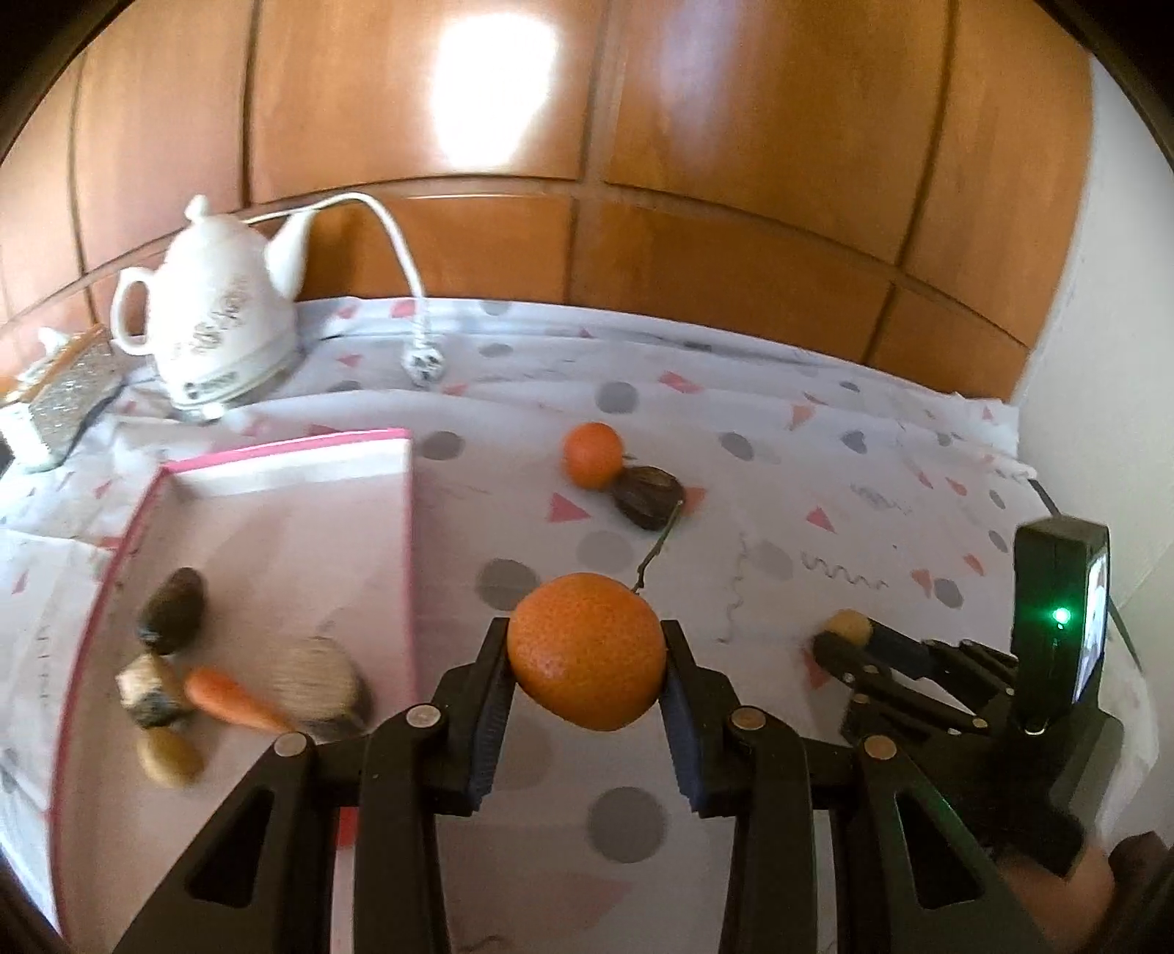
### With the camera turning rightward, would whatever is at the centre of the current view leave the shot later or earlier than the pink-rimmed tray near (x=294, y=529)?
A) earlier
B) later
B)

### Mirror this picture across its horizontal midline: is the carrot now left or right of centre?
A) left
B) right
A)

### If this image were shown on a transparent display and viewed from its front, is the carrot to the right or left of the large orange near (x=588, y=650)?
A) right
B) left
B)

